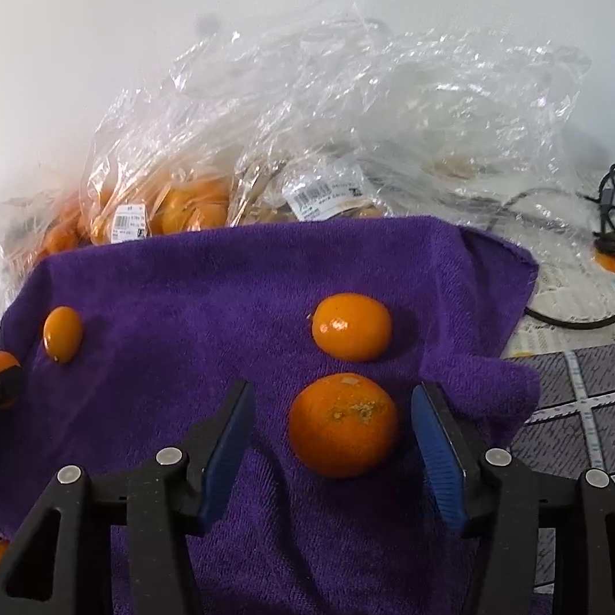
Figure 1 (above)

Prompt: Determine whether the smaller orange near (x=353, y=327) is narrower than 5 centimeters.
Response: yes

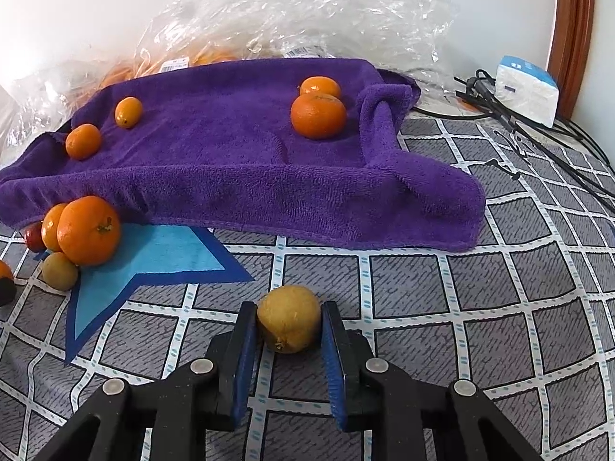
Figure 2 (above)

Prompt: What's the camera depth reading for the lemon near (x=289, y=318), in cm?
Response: 10.5 centimeters

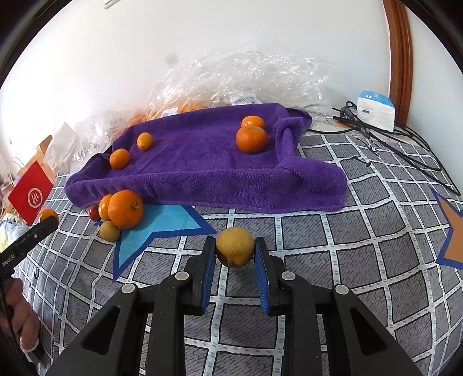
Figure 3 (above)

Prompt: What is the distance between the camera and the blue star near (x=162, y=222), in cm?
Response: 17.3 centimeters

